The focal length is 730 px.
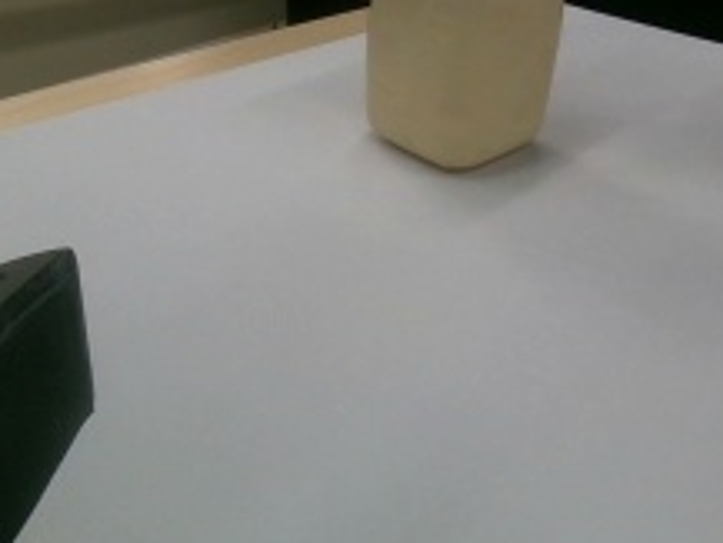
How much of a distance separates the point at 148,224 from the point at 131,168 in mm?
58

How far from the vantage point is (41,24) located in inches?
57.52

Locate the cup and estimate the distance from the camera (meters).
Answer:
[464, 41], 0.339 meters

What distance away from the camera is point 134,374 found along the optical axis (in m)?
0.257

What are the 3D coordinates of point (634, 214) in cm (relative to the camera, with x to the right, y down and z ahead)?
(13.5, -2.8, 35.7)

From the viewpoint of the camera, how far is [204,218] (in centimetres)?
34.0

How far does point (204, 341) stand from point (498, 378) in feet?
0.355

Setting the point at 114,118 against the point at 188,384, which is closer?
the point at 188,384

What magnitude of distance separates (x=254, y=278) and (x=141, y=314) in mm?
49

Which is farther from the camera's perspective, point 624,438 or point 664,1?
point 664,1

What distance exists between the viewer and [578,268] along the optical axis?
319 millimetres

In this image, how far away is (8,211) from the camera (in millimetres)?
339

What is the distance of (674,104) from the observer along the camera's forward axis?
1.550ft

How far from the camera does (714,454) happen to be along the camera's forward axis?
9.30 inches

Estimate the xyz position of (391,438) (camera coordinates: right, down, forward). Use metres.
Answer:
(0.010, 0.053, 0.237)

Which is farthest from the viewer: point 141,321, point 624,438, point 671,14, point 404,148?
point 671,14

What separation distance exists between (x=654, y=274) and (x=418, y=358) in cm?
12.1

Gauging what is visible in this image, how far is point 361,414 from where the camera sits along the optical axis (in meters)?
0.245
